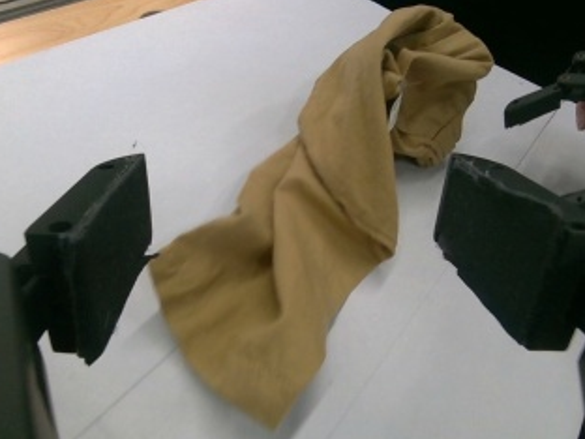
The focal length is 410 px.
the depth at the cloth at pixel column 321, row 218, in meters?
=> 0.281
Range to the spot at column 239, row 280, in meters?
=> 0.252
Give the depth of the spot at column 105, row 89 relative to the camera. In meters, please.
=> 0.344
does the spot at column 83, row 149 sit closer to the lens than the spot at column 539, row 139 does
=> Yes
